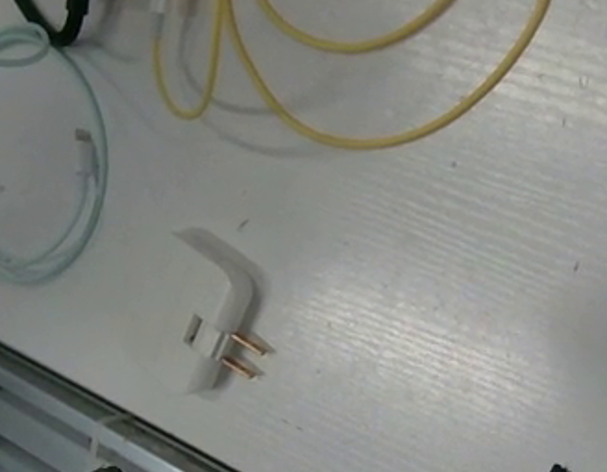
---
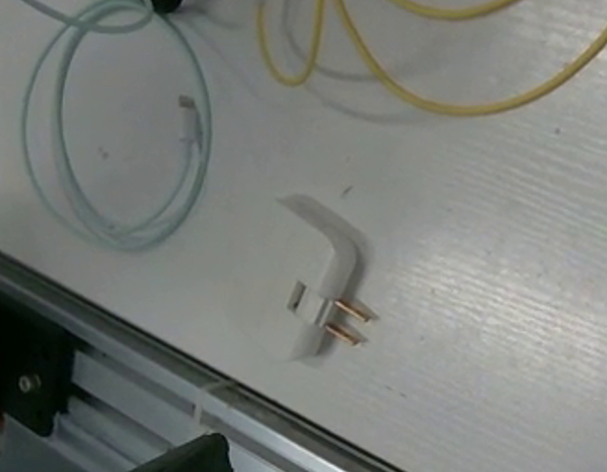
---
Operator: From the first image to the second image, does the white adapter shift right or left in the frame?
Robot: right
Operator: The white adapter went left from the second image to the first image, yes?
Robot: yes
